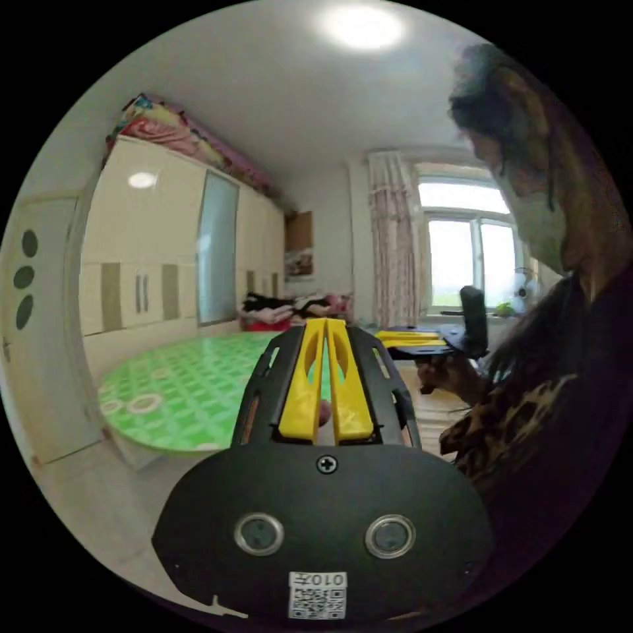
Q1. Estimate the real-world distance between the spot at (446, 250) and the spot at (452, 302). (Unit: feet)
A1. 2.4 ft

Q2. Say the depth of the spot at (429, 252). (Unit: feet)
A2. 6.5 ft

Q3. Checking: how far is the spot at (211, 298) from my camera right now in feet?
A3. 4.9 ft

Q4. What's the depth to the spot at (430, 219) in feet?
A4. 6.8 ft

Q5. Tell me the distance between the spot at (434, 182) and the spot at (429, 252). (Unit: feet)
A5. 3.8 ft

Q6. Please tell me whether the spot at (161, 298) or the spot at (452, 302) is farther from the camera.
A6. the spot at (452, 302)

